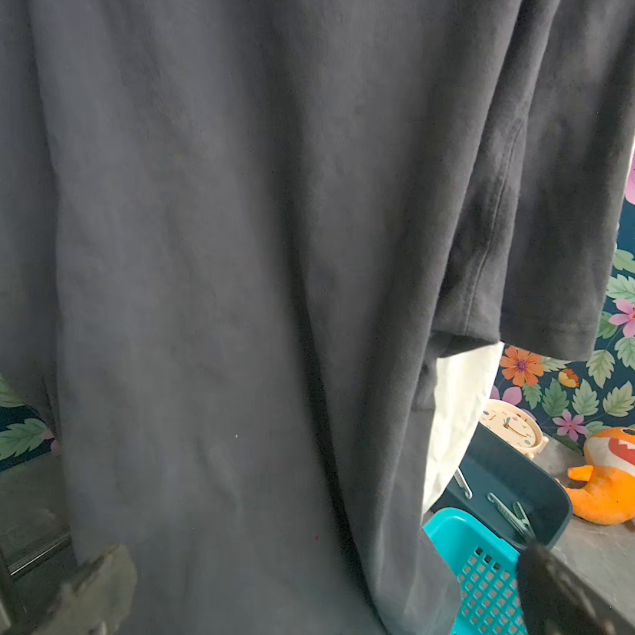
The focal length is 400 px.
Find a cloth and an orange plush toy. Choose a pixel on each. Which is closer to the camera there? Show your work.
Cloth: at (248, 191), depth ≈ 17.1 cm
Orange plush toy: at (625, 476), depth ≈ 61.5 cm
Comparison: 17.1 < 61.5
Closer: cloth
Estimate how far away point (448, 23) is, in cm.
15.4
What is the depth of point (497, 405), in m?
0.780
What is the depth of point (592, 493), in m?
0.612
